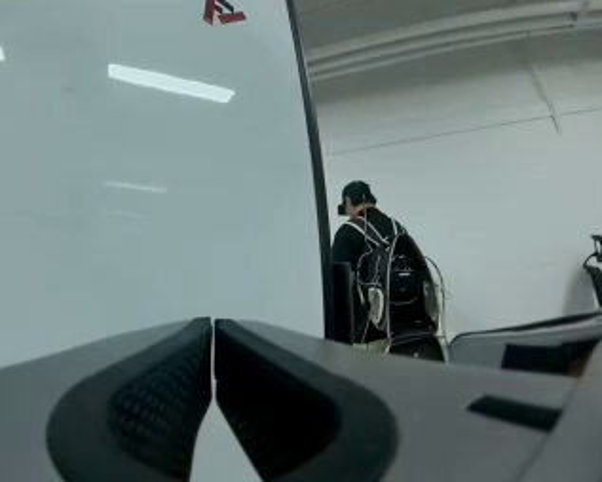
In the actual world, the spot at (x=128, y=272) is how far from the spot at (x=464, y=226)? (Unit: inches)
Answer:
100.6 in
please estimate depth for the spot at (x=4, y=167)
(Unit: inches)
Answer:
3.3 in
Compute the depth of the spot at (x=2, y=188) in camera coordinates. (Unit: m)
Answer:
0.084 m
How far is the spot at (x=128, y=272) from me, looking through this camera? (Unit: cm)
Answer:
14.0 cm
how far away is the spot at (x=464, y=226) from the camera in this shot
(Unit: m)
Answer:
2.283 m
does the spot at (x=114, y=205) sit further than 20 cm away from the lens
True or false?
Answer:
False
